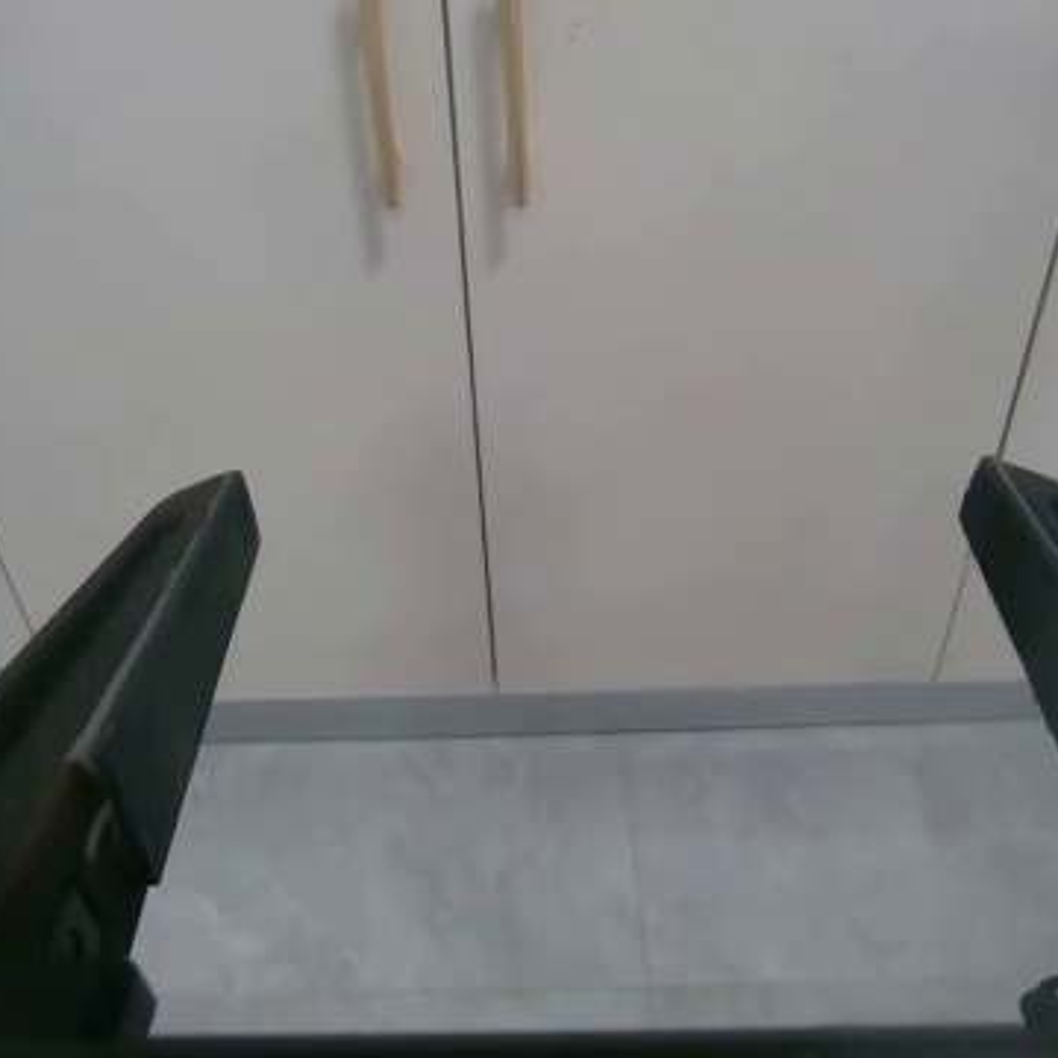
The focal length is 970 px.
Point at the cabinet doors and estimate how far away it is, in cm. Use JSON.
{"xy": [750, 295], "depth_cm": 67.6}
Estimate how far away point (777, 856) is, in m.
0.914
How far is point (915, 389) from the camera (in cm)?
72.4
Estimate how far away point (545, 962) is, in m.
0.852
